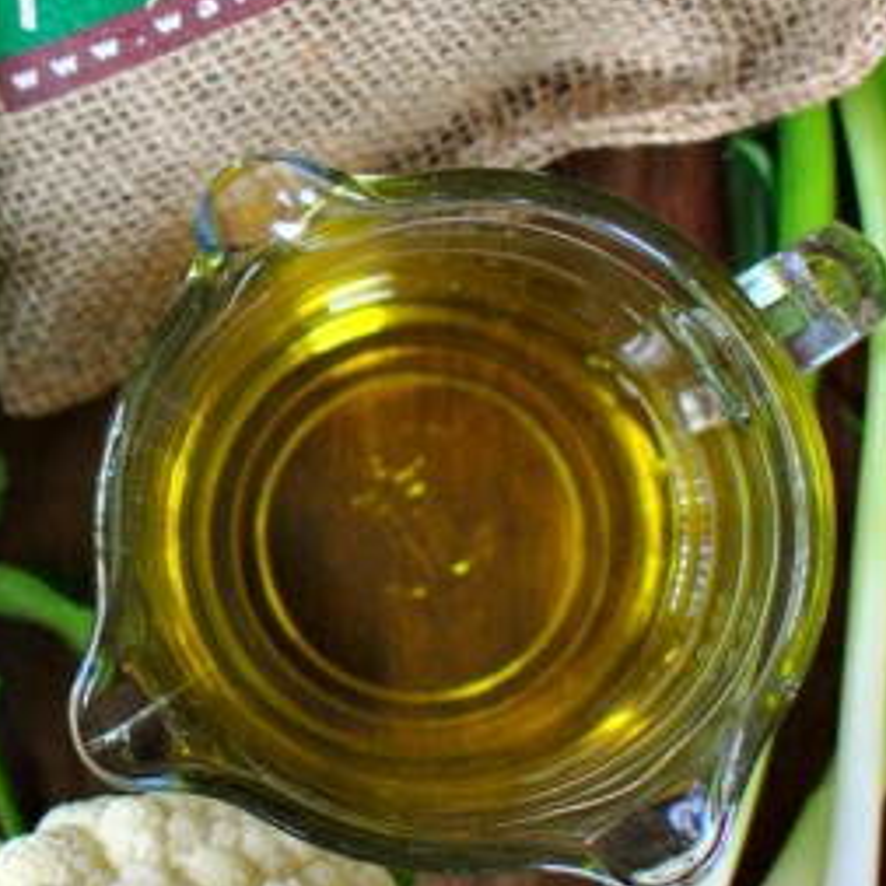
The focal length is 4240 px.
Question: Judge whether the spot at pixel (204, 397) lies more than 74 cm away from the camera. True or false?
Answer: False.

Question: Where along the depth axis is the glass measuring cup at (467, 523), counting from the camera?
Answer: 59.1 cm.

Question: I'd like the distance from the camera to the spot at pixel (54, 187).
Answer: 59.3 cm.

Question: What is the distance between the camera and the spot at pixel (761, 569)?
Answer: 57.0 cm.

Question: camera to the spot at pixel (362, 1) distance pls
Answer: 58.1 cm.

